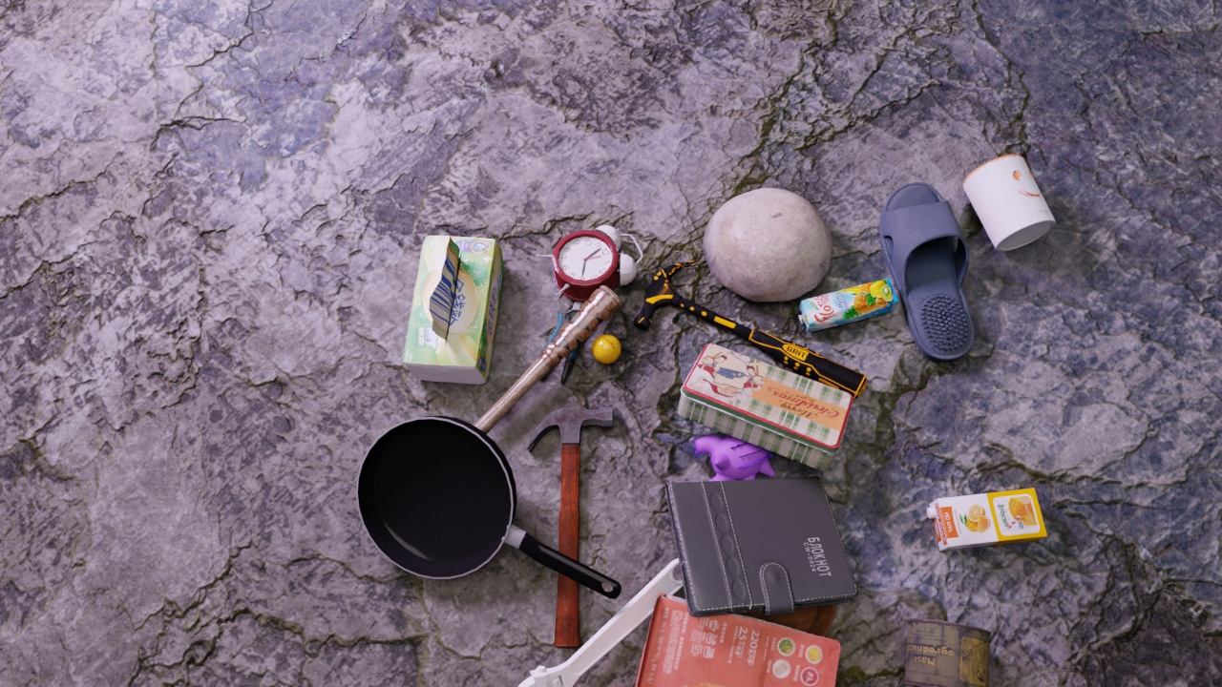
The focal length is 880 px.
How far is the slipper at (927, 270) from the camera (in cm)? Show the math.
Edge pixels: (905, 185), (958, 358)
Physical size across the view ≈ 24.0 cm
Size in the image = √((958 − 905)² + (358 − 185)²) = 181 px
Distance from the camera = focal length × physical size / size in the image = 880 × 24.0 / 181 = 116.7 cm
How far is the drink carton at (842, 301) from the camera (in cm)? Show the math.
Edge pixels: (798, 318), (895, 293)
Physical size across the view ≈ 13.4 cm
Size in the image = √((895 − 798)² + (318 − 293)²) = 100 px
Distance from the camera = focal length × physical size / size in the image = 880 × 13.4 / 100 = 117.9 cm
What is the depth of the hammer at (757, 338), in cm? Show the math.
Edge pixels: (640, 307), (866, 378)
Physical size across the view ≈ 31.8 cm
Size in the image = √((866 − 640)² + (378 − 307)²) = 237 px
Distance from the camera = focal length × physical size / size in the image = 880 × 31.8 / 237 = 118.1 cm
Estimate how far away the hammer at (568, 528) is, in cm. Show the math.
Edge pixels: (590, 408), (555, 647)
Physical size across the view ≈ 30.7 cm
Size in the image = √((590 − 555)² + (647 − 408)²) = 242 px
Distance from the camera = focal length × physical size / size in the image = 880 × 30.7 / 242 = 111.6 cm
